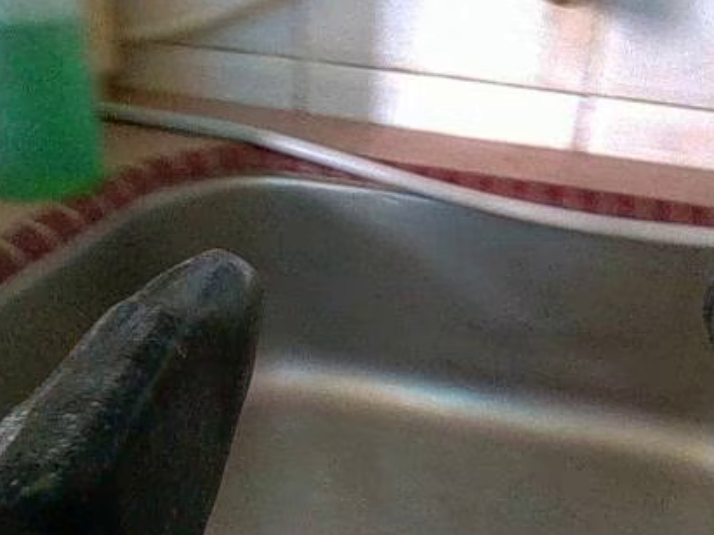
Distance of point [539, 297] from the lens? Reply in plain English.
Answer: Along the camera's viewing axis, point [539, 297] is 38.8 centimetres out.
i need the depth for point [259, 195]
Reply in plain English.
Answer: The camera sees point [259, 195] at a depth of 40.5 centimetres.
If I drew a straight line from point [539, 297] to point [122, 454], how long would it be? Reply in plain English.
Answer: A straight line from point [539, 297] to point [122, 454] would be 34.7 centimetres long.
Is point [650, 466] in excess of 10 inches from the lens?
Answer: yes
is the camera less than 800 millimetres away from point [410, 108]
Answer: yes
